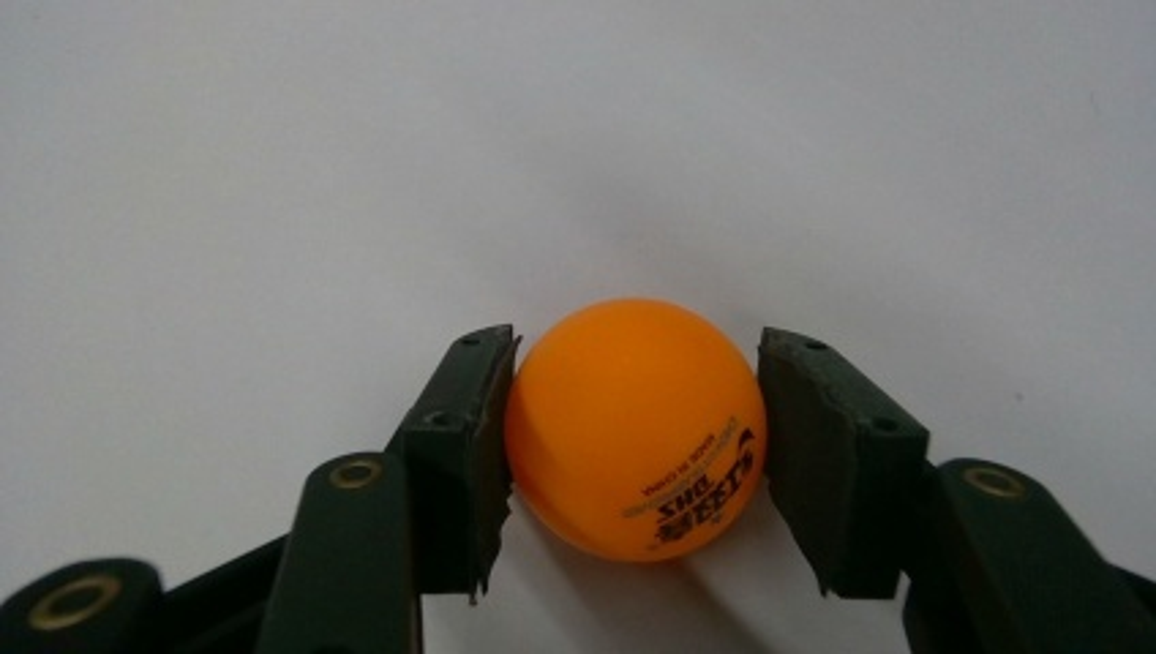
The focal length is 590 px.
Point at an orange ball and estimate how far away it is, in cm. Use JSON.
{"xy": [633, 426], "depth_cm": 7.3}
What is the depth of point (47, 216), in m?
0.137
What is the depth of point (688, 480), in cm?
7.4
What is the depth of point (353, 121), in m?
0.146
